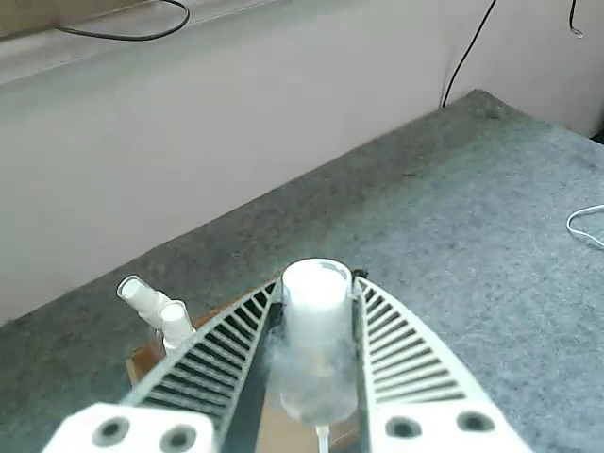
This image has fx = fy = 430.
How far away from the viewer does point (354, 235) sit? roughly 0.501 m
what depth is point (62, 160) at roughly 0.402 m
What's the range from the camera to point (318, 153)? roughly 0.591 m
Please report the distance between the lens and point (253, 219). roughly 0.538 m
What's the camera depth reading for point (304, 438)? roughly 0.343 m
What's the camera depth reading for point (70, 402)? roughly 0.385 m
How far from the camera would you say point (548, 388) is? roughly 0.355 m
